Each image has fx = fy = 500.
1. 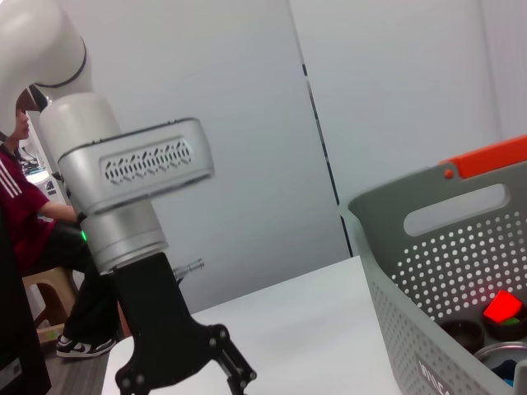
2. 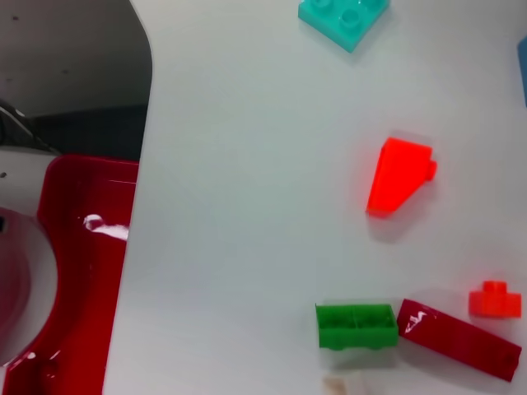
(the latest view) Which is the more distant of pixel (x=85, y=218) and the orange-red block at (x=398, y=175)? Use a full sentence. Comparing how far pixel (x=85, y=218) and the orange-red block at (x=398, y=175) are from the camera, the farther is pixel (x=85, y=218).
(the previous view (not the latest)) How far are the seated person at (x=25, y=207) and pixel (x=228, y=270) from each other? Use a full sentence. Between the seated person at (x=25, y=207) and pixel (x=228, y=270), the distance is 1298 mm.
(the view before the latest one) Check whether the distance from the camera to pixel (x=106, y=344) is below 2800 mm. yep
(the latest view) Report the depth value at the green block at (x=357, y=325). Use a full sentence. The green block at (x=357, y=325) has a depth from the camera of 198 mm.
